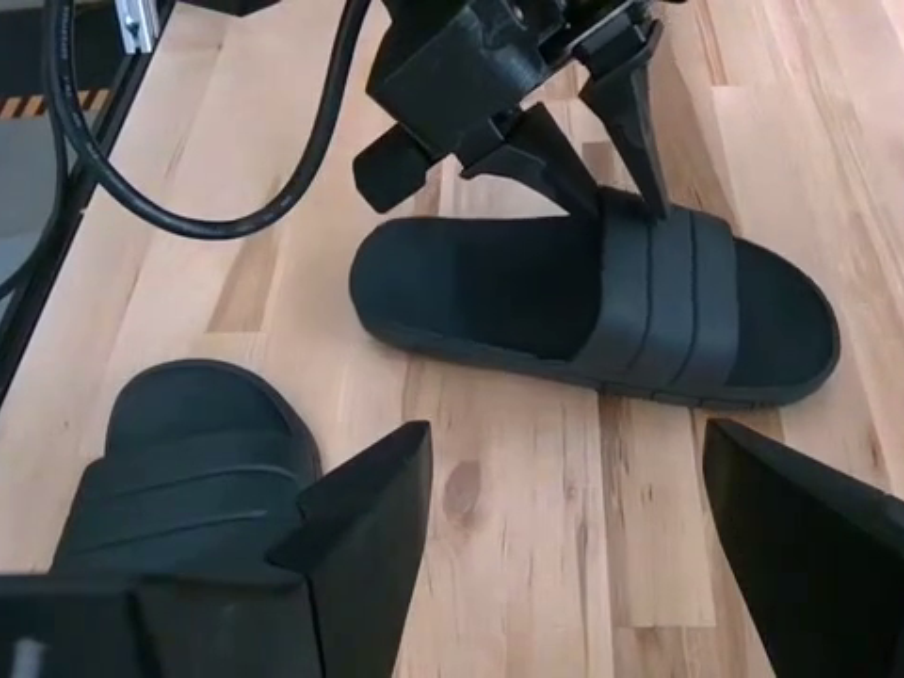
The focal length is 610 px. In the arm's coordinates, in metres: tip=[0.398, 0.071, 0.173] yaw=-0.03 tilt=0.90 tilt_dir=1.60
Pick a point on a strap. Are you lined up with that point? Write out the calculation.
Strap: pixel (660, 347)
Where the gripper would land if it went straight down: (575, 598)
Error right in the picture ≈ 0.040 m
Error up in the picture ≈ 0.096 m
Picture right, in the arm's axes = (cos(yaw), sin(yaw)) = (cos(-0.03), sin(-0.03)) = (1.000, -0.030)
Picture up, in the arm's axes = (-sin(yaw), cos(yaw)) = (0.030, 1.000)
Move = error right × picture right + error up × picture up = 0.040 × (1.000, -0.030) + 0.096 × (0.030, 1.000) = (0.043, 0.095) m
Goal = tip + move = (0.398, 0.071) + (0.043, 0.095) = (0.441, 0.166) m
Length of the move = √(0.043² + 0.095²) = 0.104 m
Lined up (within 0.02 m)? 0.104 ≥ 0.02, so no
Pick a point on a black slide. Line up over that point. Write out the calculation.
Black slide: pixel (622, 304)
Where the gripper would land if it went straight down: (575, 598)
Error right in the picture ≈ 0.024 m
Error up in the picture ≈ 0.109 m
Picture right, in the arm's axes = (cos(yaw), sin(yaw)) = (cos(-0.03), sin(-0.03)) = (1.000, -0.030)
Picture up, in the arm's axes = (-sin(yaw), cos(yaw)) = (0.030, 1.000)
Move = error right × picture right + error up × picture up = 0.024 × (1.000, -0.030) + 0.109 × (0.030, 1.000) = (0.027, 0.108) m
Goal = tip + move = (0.398, 0.071) + (0.027, 0.108) = (0.425, 0.179) m
Length of the move = √(0.027² + 0.108²) = 0.111 m
Already lined up (within 0.02 m)? 0.111 ≥ 0.02, so no
